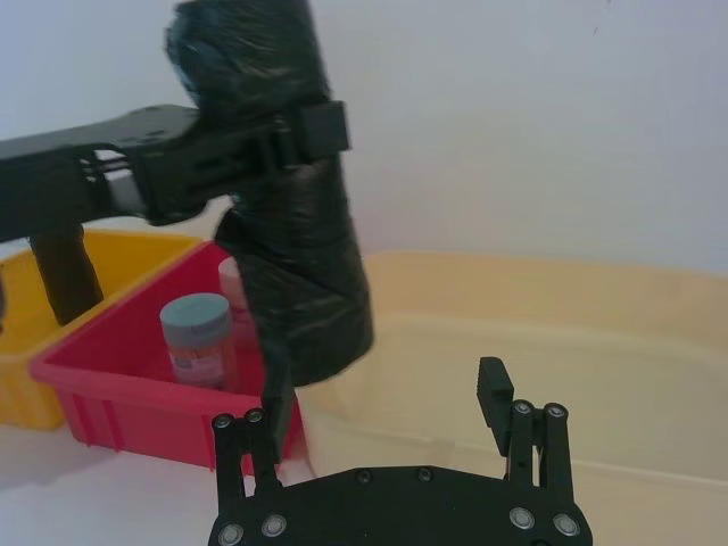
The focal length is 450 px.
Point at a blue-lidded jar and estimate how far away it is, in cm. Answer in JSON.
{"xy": [197, 334], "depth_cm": 31.5}
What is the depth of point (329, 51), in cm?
46.2
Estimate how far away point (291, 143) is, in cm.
15.5
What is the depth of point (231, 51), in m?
0.147
